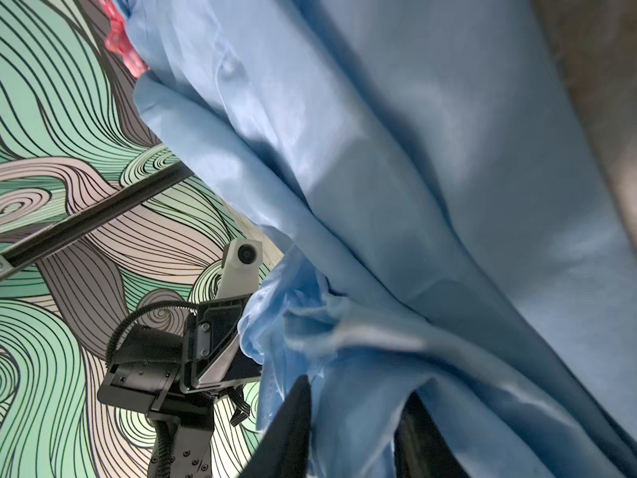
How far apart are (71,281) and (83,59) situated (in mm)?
464

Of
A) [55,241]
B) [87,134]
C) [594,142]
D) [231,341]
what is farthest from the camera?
[55,241]

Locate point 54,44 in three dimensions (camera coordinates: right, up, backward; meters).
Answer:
(-0.219, 0.153, -0.251)

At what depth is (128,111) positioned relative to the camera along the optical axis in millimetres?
380

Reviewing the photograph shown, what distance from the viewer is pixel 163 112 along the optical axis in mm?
198

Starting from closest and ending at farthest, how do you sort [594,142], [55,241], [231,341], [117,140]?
[594,142], [231,341], [117,140], [55,241]

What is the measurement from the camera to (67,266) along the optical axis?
0.585 metres

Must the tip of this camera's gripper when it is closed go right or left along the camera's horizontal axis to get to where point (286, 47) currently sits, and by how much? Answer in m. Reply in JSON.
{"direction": "left", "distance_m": 0.020}

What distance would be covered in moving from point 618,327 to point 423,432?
0.055m

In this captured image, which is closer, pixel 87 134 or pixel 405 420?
pixel 405 420

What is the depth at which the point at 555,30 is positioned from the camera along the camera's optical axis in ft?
0.160

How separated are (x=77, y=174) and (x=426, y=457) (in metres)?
0.572

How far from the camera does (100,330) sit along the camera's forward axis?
1.954 feet

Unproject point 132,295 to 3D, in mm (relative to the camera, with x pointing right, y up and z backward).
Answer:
(-385, -111, -616)

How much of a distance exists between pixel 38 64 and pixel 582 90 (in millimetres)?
381

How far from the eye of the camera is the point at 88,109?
1.115ft

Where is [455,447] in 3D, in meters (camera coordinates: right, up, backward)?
(0.037, -0.053, -0.070)

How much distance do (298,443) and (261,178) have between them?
0.370 feet

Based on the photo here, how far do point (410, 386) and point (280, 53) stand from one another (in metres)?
0.106

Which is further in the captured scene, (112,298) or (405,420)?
(112,298)

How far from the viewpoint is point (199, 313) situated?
0.831 feet

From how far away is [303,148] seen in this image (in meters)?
0.104

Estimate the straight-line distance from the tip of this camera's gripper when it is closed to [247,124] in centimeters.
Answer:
12.9

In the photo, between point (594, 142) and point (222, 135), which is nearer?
point (594, 142)

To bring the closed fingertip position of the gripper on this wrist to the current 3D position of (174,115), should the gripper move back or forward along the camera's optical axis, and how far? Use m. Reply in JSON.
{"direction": "forward", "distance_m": 0.096}

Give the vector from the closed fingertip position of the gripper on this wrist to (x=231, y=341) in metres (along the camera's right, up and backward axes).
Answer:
(-0.079, -0.029, -0.134)

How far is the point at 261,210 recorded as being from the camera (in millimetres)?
146
